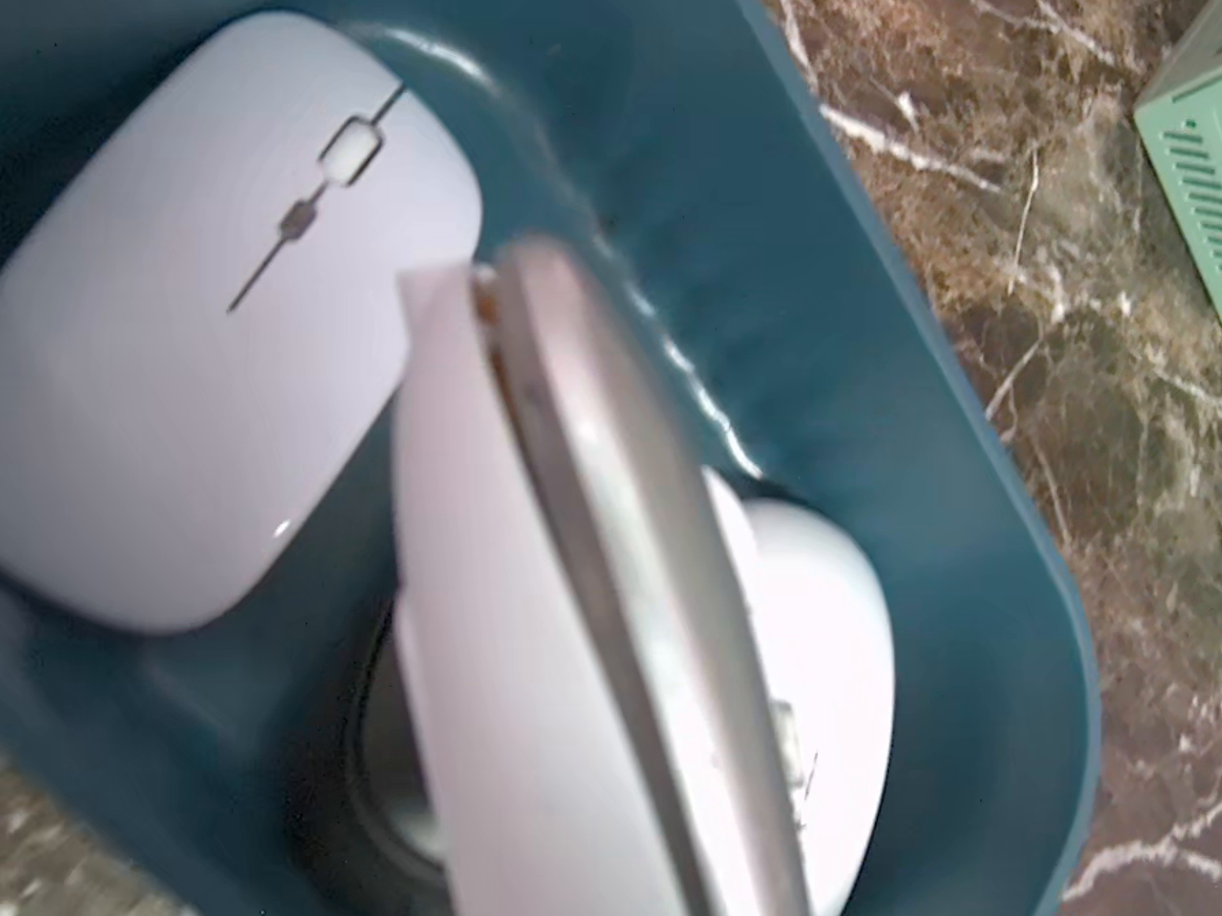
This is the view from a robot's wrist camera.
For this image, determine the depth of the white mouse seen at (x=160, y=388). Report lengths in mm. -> approx. 149mm
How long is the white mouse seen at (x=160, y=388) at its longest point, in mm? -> approx. 110mm
